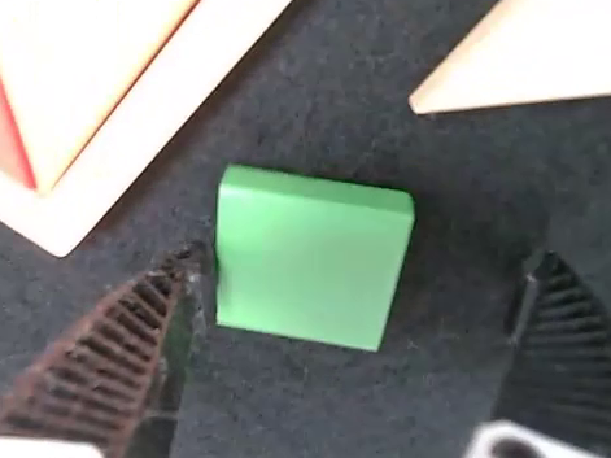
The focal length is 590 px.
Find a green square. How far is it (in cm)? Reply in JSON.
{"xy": [309, 249], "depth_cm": 11.4}
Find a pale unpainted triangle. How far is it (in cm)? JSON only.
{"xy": [571, 33], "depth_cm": 9.3}
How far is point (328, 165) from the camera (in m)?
0.12
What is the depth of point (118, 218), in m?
0.12
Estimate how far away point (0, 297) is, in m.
0.14
